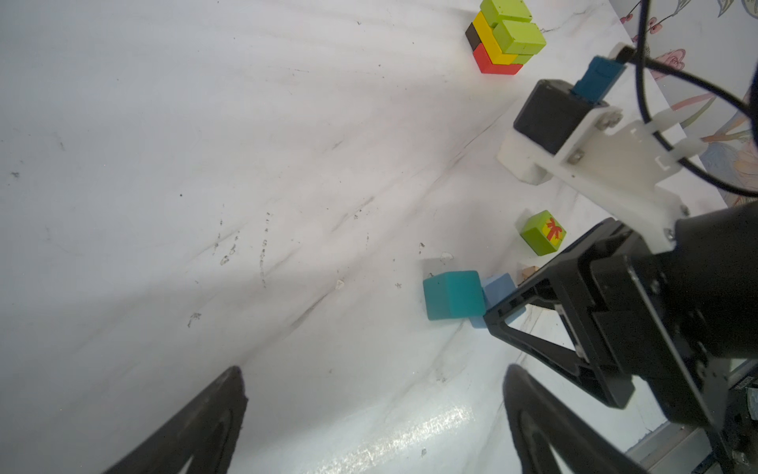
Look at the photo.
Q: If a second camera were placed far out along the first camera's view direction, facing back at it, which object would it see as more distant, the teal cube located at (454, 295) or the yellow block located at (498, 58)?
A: the teal cube
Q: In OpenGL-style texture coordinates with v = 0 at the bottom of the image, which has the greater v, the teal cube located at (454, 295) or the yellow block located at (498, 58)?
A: the yellow block
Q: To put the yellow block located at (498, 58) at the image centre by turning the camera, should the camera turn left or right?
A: right
